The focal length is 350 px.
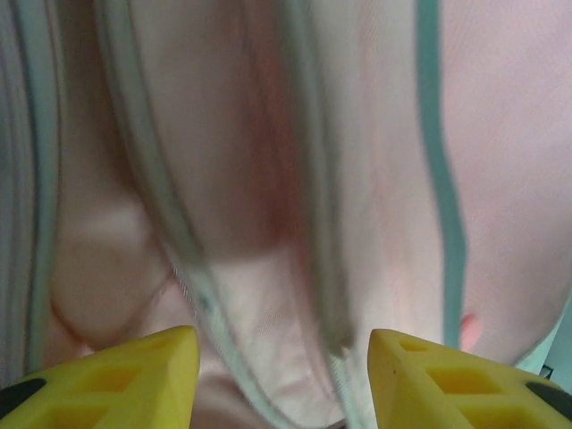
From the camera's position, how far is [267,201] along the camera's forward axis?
104 mm

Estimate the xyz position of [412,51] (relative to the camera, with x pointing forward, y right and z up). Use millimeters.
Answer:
(105, 40, 50)

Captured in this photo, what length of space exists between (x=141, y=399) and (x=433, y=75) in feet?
0.39

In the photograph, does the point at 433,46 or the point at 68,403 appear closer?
the point at 68,403

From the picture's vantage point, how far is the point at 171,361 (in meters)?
0.07

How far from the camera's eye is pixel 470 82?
12.2cm

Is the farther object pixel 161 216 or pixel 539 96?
pixel 539 96

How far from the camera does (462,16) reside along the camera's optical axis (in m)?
0.11

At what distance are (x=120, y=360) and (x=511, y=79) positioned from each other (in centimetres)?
15.5

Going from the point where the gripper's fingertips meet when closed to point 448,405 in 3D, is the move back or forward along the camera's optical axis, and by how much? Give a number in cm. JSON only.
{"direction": "back", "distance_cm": 3.6}

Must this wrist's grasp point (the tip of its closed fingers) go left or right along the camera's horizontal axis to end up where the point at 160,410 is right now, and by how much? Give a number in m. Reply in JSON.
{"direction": "left", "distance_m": 0.024}

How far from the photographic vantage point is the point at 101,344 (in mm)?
99

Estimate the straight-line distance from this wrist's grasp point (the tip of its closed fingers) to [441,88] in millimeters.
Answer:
96

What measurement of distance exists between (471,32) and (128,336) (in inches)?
5.61

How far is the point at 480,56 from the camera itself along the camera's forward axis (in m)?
0.12

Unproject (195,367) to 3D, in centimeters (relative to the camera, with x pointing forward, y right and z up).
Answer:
(9.2, -2.2, -4.0)

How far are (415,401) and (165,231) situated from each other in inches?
2.78

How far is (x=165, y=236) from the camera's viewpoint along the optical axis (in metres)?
0.10

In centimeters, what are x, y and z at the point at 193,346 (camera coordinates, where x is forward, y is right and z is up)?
(9.0, -2.2, -3.3)

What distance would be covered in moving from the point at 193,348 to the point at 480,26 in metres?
0.13

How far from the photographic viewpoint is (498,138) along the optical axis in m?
0.14

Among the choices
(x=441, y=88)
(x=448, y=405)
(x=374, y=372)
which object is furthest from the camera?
(x=441, y=88)

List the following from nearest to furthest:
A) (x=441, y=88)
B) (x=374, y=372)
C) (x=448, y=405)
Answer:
(x=448, y=405) → (x=374, y=372) → (x=441, y=88)

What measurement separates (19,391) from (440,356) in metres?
0.08

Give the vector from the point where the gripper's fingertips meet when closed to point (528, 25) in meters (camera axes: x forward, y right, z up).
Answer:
(0.029, 0.087, 0.102)

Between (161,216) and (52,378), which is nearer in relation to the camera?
(52,378)

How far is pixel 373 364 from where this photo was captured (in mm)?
90
